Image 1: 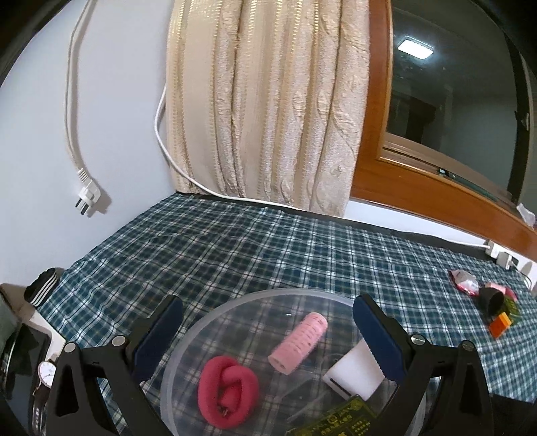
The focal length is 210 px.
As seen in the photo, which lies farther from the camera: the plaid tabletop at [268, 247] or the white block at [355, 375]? The plaid tabletop lies farther out.
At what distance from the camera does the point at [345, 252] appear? Roughly 0.347 m.
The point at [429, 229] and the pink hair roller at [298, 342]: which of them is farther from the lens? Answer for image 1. The point at [429, 229] lies farther out.
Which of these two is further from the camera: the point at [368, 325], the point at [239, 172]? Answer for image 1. The point at [239, 172].
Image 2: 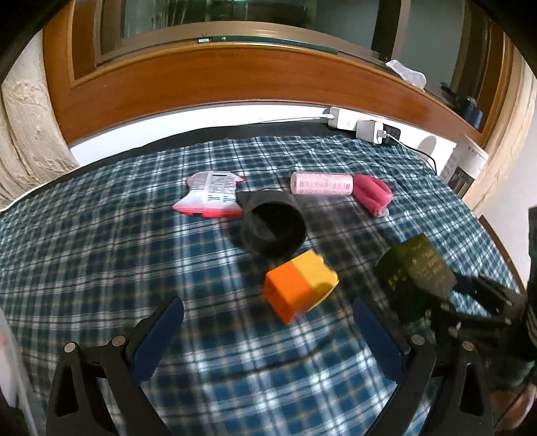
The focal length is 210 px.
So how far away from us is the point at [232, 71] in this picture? Depth: 0.247 m.
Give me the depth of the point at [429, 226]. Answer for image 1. The depth is 0.420 m.
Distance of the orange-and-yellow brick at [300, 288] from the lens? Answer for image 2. Around 0.125 m.
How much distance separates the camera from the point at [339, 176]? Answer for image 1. The depth is 0.409 m.
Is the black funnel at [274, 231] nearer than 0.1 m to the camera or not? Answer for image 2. no
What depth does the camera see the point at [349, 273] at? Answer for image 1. It's 0.300 m away.
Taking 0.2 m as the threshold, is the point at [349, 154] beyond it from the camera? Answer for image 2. yes
